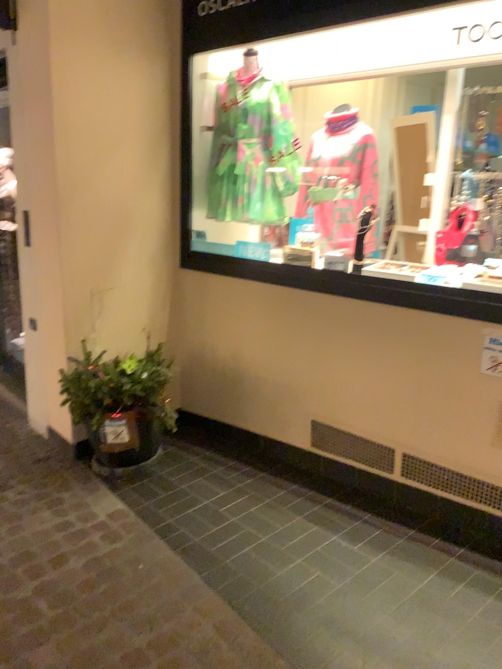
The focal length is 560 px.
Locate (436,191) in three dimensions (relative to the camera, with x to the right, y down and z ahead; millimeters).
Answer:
(994, -727, 2971)

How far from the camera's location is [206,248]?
326 cm

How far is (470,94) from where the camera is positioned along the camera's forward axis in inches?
113

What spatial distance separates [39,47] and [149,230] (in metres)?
1.03

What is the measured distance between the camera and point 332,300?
2529mm

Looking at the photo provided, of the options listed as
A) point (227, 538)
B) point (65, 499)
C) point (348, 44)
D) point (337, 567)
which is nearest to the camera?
point (337, 567)

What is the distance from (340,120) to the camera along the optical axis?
3076 millimetres

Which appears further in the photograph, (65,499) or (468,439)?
(65,499)

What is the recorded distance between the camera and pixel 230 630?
1.81 meters

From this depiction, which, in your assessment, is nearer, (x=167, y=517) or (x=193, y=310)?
(x=167, y=517)

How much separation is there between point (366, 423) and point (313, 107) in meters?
2.36

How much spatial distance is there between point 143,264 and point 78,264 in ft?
1.28

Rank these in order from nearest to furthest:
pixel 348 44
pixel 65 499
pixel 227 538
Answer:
pixel 227 538, pixel 65 499, pixel 348 44

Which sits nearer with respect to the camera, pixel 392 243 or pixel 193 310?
pixel 193 310

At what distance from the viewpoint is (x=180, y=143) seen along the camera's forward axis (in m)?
3.12

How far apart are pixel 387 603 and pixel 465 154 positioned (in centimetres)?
217

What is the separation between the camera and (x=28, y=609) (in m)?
1.95

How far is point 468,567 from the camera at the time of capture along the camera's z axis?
6.65 feet

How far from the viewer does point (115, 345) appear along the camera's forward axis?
3180 millimetres

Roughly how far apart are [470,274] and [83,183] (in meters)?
1.93

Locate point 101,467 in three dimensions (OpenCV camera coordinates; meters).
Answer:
(-0.77, 0.74, 2.92)

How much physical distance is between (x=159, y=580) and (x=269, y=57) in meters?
2.79

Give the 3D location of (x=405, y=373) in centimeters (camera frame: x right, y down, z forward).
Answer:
(65, 19, 233)
